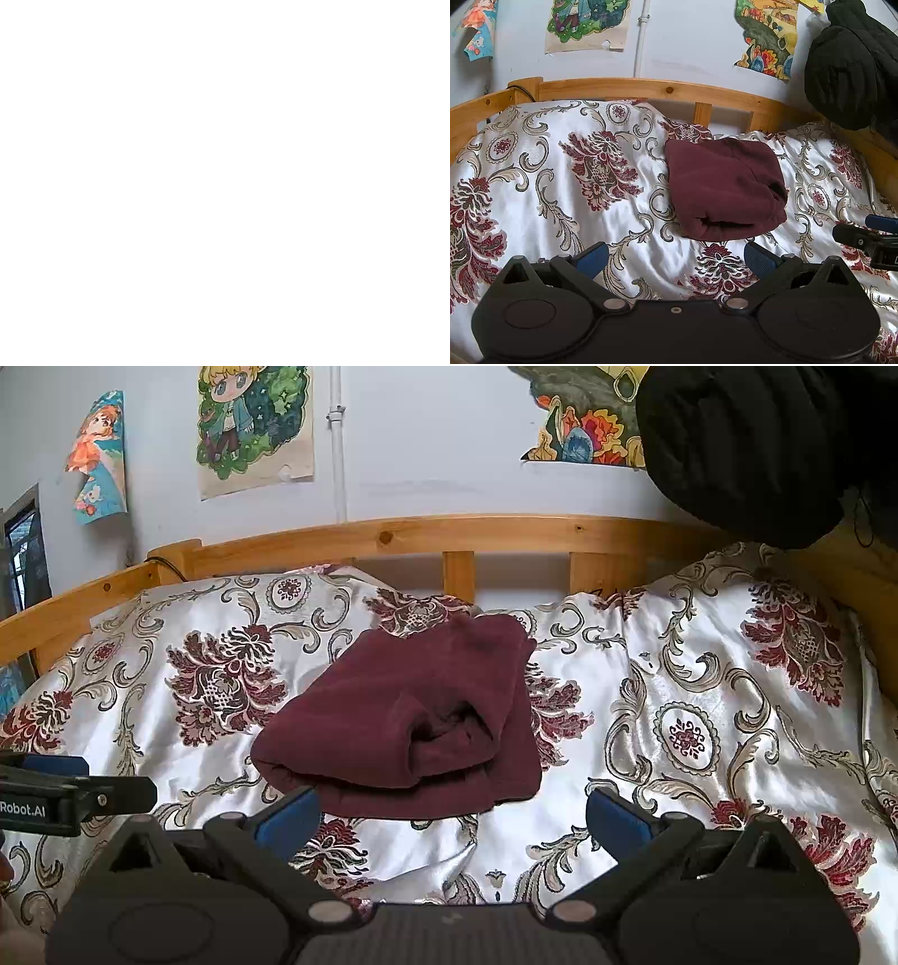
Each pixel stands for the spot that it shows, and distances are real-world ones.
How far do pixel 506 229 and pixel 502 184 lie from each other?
0.08m

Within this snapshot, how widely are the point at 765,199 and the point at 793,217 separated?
0.14m

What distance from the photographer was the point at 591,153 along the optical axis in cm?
35.4

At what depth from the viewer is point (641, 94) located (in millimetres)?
519

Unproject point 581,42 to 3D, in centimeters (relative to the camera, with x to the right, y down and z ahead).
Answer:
(-28.3, -44.0, 44.9)

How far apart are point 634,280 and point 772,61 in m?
0.77

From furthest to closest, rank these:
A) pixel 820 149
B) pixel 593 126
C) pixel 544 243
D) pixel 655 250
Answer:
pixel 820 149
pixel 593 126
pixel 655 250
pixel 544 243

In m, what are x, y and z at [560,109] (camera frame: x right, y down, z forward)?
(-0.244, -0.172, 0.363)

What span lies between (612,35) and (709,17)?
0.30 m

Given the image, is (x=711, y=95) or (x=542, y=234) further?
(x=711, y=95)

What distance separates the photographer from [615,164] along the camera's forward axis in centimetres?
38.6

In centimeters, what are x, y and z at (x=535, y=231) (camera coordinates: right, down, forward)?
(-17.1, 4.7, 20.6)

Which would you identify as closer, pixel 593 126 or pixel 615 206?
pixel 615 206

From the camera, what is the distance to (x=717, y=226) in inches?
12.13

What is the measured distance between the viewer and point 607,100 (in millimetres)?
508

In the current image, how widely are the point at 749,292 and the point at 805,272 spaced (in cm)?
3.4

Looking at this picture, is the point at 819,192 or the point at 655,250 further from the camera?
the point at 819,192

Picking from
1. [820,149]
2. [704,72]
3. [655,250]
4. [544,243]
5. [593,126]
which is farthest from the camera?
[704,72]

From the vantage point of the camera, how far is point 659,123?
525mm

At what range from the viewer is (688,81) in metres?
0.58

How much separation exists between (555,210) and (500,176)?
0.347 feet

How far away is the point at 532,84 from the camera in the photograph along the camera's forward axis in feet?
1.36

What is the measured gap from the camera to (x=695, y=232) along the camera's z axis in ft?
0.98
